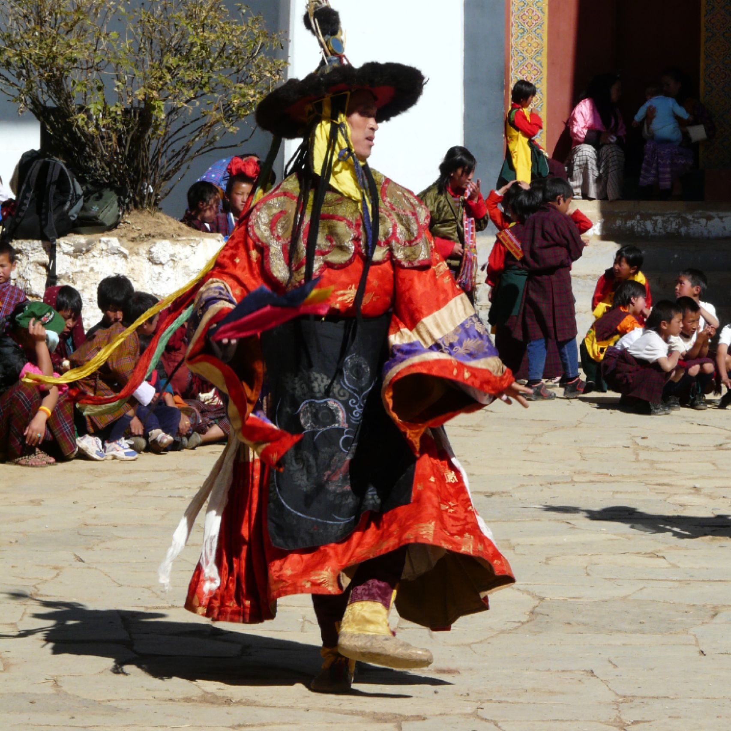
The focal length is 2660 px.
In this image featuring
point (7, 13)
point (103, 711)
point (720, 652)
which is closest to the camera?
point (103, 711)

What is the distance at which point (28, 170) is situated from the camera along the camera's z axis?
18250 millimetres

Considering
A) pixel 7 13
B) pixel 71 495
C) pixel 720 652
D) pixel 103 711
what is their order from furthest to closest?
pixel 7 13
pixel 71 495
pixel 720 652
pixel 103 711

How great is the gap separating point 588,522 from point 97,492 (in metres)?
2.74

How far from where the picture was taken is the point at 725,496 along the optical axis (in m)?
13.2

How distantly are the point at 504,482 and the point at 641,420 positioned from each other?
167 inches

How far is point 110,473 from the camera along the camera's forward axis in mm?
14437

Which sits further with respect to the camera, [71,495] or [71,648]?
[71,495]

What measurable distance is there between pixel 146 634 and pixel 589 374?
12011 millimetres

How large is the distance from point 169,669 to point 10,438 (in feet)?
24.2

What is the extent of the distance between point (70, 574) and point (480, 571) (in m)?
2.76

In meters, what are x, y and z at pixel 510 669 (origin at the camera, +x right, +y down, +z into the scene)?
(0.41, 0.86, 7.56)

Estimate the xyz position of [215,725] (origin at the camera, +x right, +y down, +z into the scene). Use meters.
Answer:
(-0.36, 0.86, 6.38)

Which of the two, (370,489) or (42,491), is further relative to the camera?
(42,491)

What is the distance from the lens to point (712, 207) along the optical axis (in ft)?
86.2

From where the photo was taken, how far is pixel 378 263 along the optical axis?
291 inches

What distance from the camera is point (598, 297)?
20734 millimetres

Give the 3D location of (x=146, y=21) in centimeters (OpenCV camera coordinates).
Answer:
(-153, -241, 1867)

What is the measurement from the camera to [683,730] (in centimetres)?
630

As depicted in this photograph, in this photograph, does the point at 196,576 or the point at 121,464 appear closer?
the point at 196,576

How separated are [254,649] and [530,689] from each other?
1291 millimetres

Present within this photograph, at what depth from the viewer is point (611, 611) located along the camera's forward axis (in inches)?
349

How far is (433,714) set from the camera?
667cm
